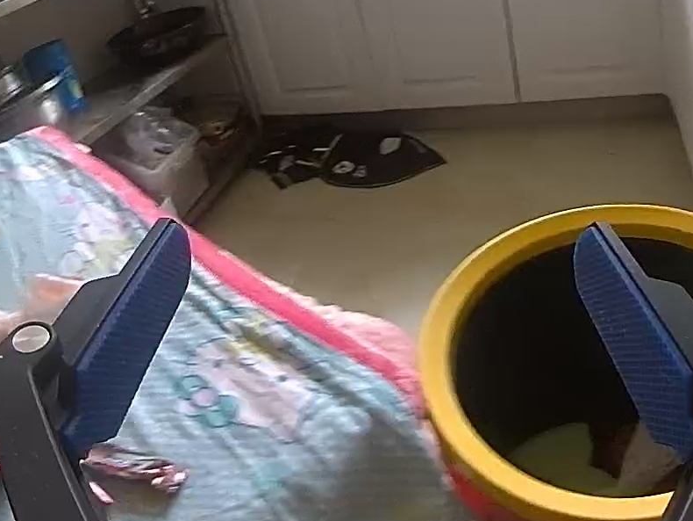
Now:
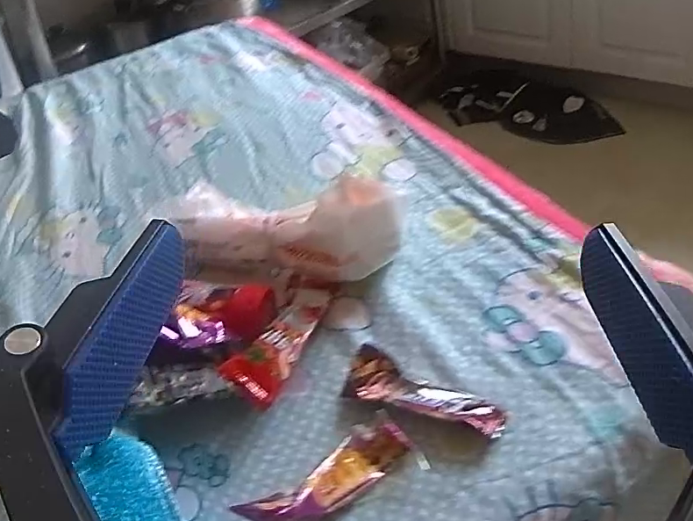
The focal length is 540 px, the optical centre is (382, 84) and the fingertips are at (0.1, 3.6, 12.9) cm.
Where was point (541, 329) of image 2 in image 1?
[221, 393]
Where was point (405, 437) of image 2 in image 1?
[105, 493]
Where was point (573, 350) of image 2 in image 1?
[246, 411]
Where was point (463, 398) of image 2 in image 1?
[149, 459]
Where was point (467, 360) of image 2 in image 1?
[159, 426]
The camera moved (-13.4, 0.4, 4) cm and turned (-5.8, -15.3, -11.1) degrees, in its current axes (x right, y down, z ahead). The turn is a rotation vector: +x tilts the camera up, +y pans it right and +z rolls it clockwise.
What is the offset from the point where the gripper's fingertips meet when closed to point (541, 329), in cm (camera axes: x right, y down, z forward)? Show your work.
Same point in image 1: (221, 393)
Lens distortion: too large to triangulate
Depth ≈ 26.2 cm
Right of the camera ≈ 8.6 cm
Down from the camera ≈ 13.2 cm
From the fingertips = (right, down, depth) - fingertips = (8.6, 13.2, 26.2) - (0.1, 3.6, 12.9) = (8.5, 9.6, 13.3) cm
Between the fingers? no
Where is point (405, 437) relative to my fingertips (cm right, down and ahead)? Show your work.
Same point in image 1: (105, 493)
Lens distortion: too large to triangulate
Depth ≈ 20.9 cm
Right of the camera ≈ 1.1 cm
Down from the camera ≈ 16.1 cm
From the fingertips = (right, down, depth) - fingertips = (1.1, 16.1, 20.9) - (0.1, 3.6, 12.9) = (1.0, 12.5, 8.0) cm
Between the fingers? no
